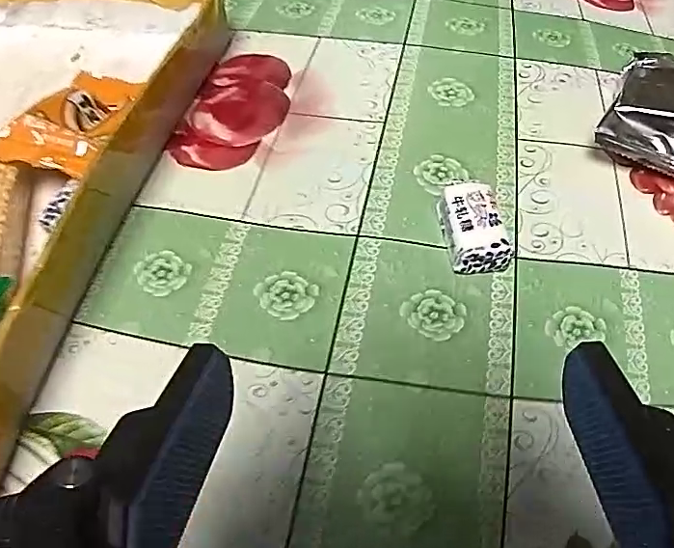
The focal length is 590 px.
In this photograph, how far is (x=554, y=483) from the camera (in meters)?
0.17

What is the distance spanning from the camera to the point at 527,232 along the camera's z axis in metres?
0.23

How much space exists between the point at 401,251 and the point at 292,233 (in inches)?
1.67

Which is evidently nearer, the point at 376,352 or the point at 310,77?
the point at 376,352

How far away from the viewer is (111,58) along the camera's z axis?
11.80 inches

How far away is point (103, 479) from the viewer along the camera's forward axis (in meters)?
0.08

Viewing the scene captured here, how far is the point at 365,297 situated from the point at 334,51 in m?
0.16

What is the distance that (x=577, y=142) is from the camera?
0.837ft

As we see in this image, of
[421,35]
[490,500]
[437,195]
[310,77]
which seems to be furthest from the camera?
[421,35]

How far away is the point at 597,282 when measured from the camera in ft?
0.69

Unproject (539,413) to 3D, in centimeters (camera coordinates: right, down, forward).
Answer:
(6.4, 4.7, 18.2)

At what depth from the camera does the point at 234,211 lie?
0.776ft

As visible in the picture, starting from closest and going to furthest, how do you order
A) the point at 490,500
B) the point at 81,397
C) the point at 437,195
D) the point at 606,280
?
the point at 490,500, the point at 81,397, the point at 606,280, the point at 437,195

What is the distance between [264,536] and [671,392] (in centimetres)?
14.2

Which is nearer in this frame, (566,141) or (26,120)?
(26,120)

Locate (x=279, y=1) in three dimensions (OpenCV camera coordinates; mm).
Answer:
(-38, -165, 336)

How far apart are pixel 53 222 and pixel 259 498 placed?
0.14 metres

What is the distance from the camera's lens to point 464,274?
0.21 m

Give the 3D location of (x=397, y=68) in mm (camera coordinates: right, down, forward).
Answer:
(30, -105, 291)

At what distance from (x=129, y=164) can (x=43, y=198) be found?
51 mm

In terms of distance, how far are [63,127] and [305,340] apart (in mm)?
135

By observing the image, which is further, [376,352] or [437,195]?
[437,195]

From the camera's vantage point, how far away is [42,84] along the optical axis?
0.29 m
